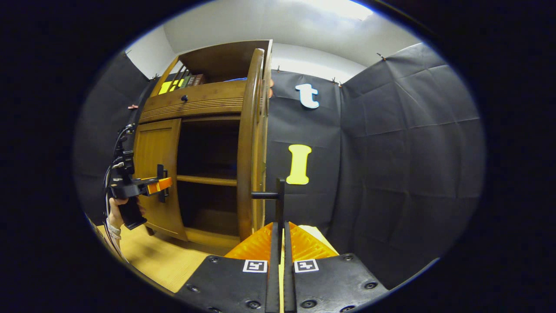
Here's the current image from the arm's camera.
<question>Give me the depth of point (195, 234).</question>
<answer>17.5 inches</answer>
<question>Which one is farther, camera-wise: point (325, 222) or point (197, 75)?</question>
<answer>point (325, 222)</answer>
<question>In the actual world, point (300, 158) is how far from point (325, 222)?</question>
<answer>25.6 inches</answer>
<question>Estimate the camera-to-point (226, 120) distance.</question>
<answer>15.7 inches</answer>
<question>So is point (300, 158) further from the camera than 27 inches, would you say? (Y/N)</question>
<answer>Y</answer>
